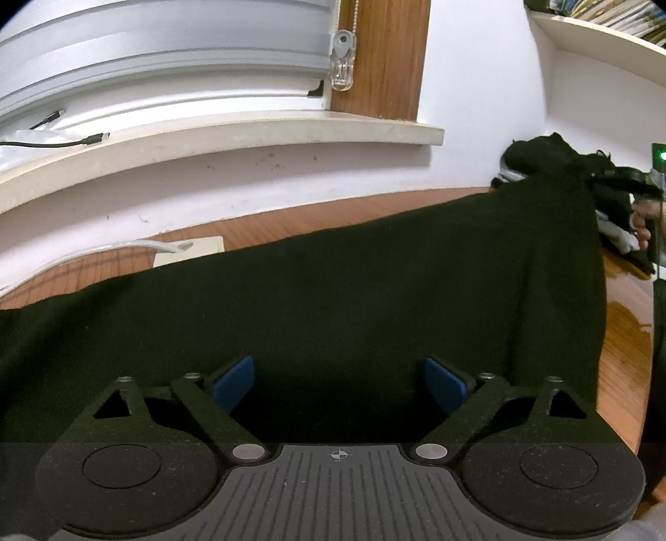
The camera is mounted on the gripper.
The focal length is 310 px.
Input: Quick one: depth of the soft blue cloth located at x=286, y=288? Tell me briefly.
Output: I'd need a view that shows the soft blue cloth, and this one doesn't.
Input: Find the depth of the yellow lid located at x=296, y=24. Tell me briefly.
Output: No yellow lid in view, so I can't say.
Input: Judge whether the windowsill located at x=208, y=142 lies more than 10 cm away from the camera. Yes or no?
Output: Yes.
